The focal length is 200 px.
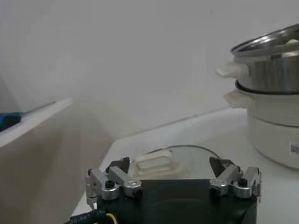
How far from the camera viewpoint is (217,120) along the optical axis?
2.081 ft

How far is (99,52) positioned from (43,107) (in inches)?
9.87

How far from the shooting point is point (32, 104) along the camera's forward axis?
77.1 cm

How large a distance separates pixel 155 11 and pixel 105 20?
16.4cm

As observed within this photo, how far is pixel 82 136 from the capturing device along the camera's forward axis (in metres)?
0.80

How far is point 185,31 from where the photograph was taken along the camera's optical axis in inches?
25.18

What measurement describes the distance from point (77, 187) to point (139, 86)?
0.52 metres

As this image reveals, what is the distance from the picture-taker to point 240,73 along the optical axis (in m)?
0.34

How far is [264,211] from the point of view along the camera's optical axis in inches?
11.27

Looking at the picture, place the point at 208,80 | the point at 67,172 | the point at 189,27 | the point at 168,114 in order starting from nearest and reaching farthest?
the point at 189,27 < the point at 208,80 < the point at 168,114 < the point at 67,172

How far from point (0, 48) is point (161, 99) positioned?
0.59m

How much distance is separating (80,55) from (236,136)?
561mm

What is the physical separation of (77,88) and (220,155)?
54.3 centimetres

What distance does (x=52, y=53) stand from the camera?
70.6 cm

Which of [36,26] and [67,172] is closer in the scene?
[36,26]

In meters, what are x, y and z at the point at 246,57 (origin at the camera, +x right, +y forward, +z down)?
(0.163, 0.325, -0.091)

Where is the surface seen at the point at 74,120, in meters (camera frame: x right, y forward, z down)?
(-0.284, 0.775, 0.031)

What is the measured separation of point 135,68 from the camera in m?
0.69

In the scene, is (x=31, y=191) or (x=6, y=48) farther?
(x=31, y=191)

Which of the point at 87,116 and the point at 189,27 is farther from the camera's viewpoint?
the point at 87,116

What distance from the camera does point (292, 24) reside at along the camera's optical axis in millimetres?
598

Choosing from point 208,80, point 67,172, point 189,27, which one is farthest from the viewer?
point 67,172

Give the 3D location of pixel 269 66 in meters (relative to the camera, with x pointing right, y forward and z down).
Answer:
(0.179, 0.287, -0.068)
